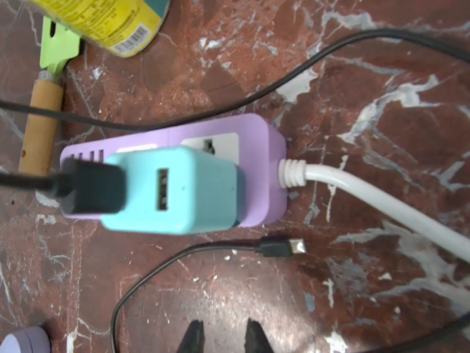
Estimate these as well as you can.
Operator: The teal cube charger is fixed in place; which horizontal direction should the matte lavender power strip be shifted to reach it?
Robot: left
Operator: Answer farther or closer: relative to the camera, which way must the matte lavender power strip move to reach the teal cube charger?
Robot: closer
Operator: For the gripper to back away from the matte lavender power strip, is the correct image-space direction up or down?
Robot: down
